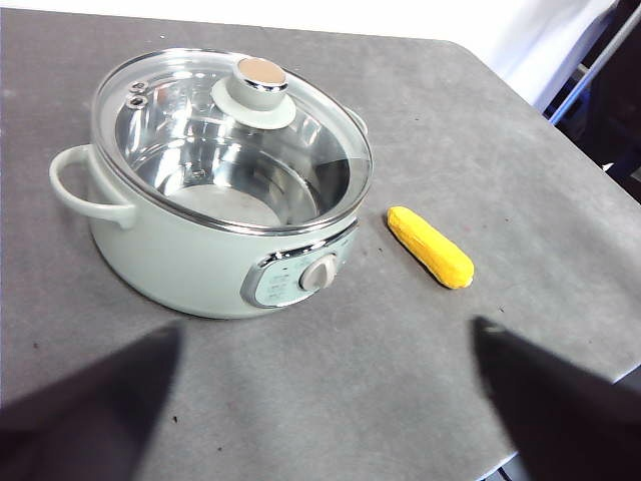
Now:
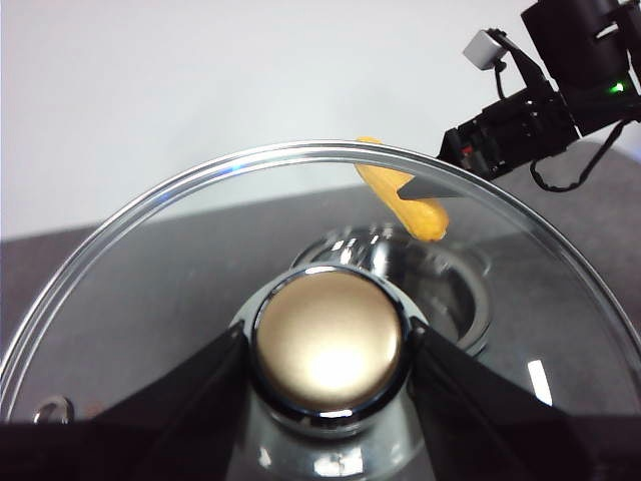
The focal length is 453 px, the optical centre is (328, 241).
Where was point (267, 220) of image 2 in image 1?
[75, 44]
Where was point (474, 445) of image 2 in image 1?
on the gripper
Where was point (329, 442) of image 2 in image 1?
moved
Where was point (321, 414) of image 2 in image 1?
moved
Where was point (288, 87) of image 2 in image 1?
out of view
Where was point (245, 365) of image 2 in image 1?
on the gripper
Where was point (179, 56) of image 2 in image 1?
out of view
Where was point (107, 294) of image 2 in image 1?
out of view
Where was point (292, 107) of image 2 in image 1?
out of view
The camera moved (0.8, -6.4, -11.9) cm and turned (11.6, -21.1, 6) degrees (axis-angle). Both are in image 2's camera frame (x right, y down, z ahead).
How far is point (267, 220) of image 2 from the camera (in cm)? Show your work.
In image 1: (75, 44)
Lens distortion: small
With the camera's turn undone = (75, 44) rotated by (-11.6, 21.1, -6) degrees = (260, 177)
Shift in y = 177 - 220 = -43 px
Pixels from centre = 177 - 241 = -64 px
Depth = (focal length * move down - pixels from centre * move ahead) / shift = (453 * (-6.4) - (-64) * (-11.9)) / (-43) = (-2899.2 - 761.6) / (-43) = -3660.8 / (-43) = 85.1 cm
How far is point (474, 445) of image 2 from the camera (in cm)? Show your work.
In image 1: it moves with the camera, so can't triangulate
Depth: about 8.4 cm
